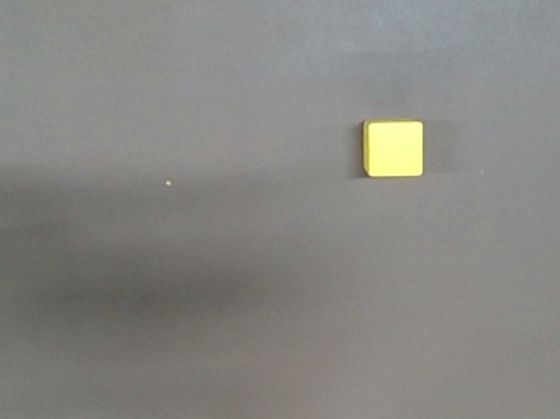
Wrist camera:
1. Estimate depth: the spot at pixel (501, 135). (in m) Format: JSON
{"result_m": 0.601}
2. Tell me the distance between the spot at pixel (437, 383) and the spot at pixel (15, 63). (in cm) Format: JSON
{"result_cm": 54.2}
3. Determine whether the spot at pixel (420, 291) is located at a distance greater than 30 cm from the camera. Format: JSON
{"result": true}
